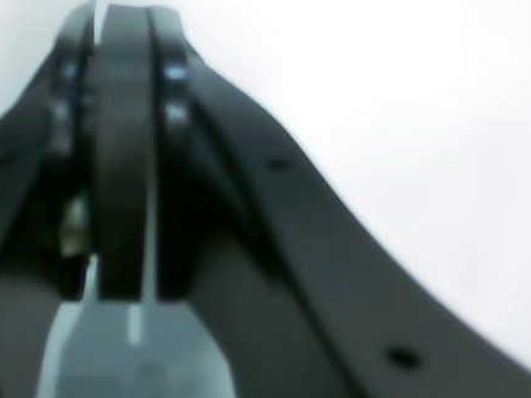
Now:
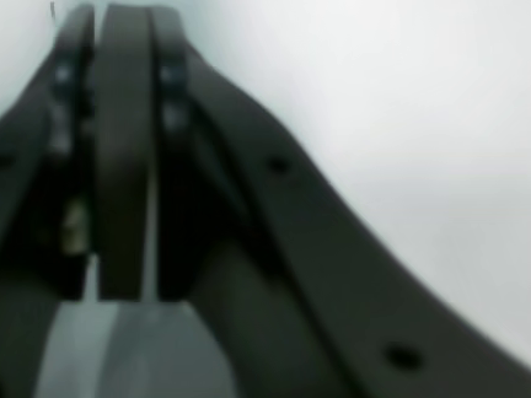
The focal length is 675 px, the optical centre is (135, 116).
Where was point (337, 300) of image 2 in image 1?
on the gripper
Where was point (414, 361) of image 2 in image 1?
on the gripper
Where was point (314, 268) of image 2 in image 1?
on the gripper
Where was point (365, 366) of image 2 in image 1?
on the gripper
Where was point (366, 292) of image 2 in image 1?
on the gripper
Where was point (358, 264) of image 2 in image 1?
on the gripper
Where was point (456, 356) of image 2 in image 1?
on the gripper
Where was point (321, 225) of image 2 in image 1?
on the gripper
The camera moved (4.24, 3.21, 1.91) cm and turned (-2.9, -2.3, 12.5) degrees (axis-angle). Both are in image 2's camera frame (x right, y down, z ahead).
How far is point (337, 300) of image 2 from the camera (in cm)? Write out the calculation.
In image 1: it moves with the camera, so can't triangulate
Estimated depth: about 6.3 cm
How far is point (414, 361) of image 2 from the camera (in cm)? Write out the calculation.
In image 1: it moves with the camera, so can't triangulate
Estimated depth: about 5.8 cm
